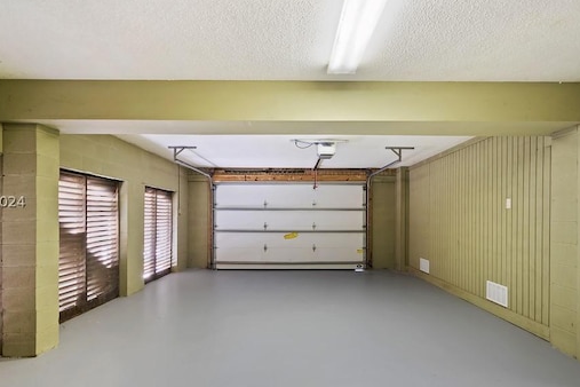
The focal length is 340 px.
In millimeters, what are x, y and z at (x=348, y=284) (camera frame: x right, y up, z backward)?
(971, -1518, -5651)

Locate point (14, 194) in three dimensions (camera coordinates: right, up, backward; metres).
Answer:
(-2.14, -0.01, -2.67)

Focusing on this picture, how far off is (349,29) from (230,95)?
1119 millimetres

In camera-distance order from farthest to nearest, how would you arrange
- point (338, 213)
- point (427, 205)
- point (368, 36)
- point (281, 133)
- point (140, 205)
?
point (338, 213)
point (427, 205)
point (140, 205)
point (281, 133)
point (368, 36)

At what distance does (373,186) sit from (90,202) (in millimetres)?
5235

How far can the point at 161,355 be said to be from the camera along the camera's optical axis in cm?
274

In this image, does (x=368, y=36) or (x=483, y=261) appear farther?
(x=483, y=261)

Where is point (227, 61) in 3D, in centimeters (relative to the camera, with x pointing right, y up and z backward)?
(-41, 86, -225)

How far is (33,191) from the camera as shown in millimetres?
2686

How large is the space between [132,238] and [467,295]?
15.3 ft

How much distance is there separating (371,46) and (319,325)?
268cm

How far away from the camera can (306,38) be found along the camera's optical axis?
6.39ft

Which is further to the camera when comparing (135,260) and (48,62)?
(135,260)

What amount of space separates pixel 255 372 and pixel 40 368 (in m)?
1.58

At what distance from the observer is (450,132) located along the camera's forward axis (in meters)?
2.88

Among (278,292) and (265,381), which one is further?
(278,292)

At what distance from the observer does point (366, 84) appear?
259 centimetres

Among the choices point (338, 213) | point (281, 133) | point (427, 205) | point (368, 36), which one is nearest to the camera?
point (368, 36)

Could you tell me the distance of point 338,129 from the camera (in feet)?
9.14

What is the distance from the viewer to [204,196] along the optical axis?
23.9 ft

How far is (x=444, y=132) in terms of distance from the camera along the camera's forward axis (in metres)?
2.88

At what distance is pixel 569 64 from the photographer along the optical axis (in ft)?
7.43

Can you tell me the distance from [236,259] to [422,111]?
5367 millimetres
